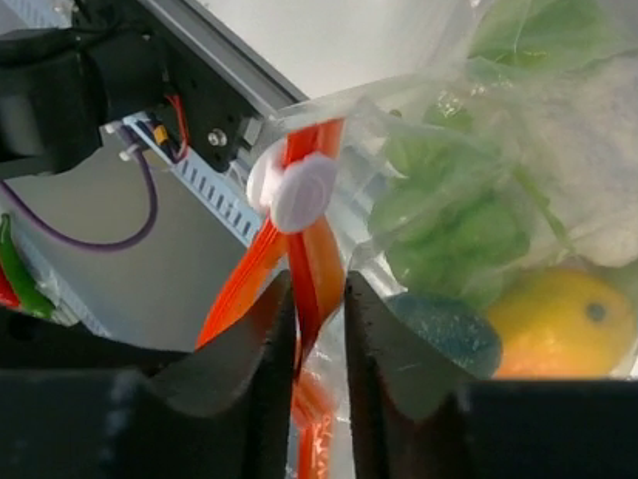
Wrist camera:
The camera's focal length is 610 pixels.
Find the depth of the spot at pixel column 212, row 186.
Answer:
0.505 metres
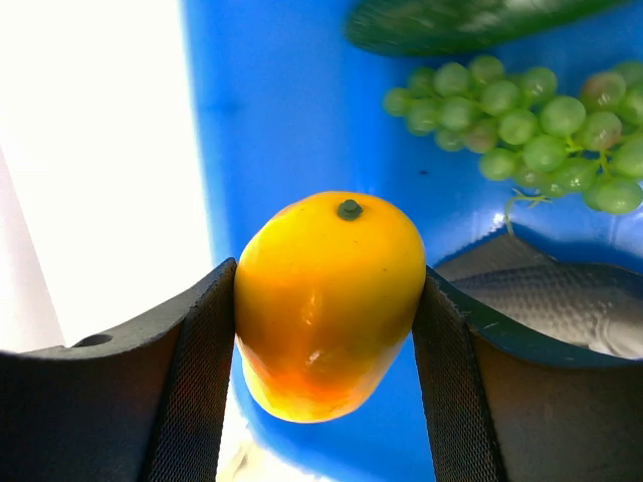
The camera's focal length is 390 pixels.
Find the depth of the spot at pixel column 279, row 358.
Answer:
0.121 metres
